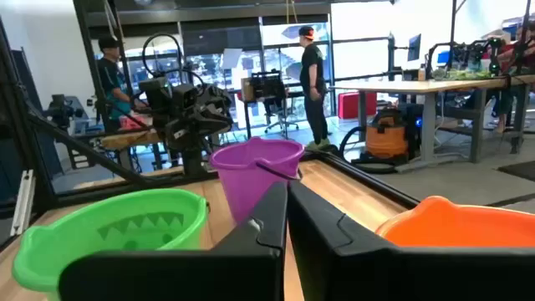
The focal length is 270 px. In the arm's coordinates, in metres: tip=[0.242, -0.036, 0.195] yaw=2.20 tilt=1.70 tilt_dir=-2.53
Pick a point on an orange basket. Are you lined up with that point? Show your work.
Orange basket: pixel (467, 234)
Where the gripper would land if lowered straight down: below the image
Gap right in the image ~ 0.152 m
Gap up in the image ~ 0.105 m
Image right, in the arm's axes = (cos(yaw), sin(yaw)) = (cos(2.20), sin(2.20)) = (-0.589, 0.808)
Image up, in the arm's axes = (-sin(yaw), cos(yaw)) = (-0.808, -0.589)
Move = gap right * image right + gap up * image up = 0.152 * (-0.589, 0.808) + 0.105 * (-0.808, -0.589) = (-0.174, 0.061) m
Target = tip + move = (0.242, -0.036) + (-0.174, 0.061) = (0.068, 0.025) m
Length of the move = sqrt((-0.174)**2 + 0.061**2) = 0.184 m
Lined up (within 0.02 m)? 0.184 >= 0.02, so no
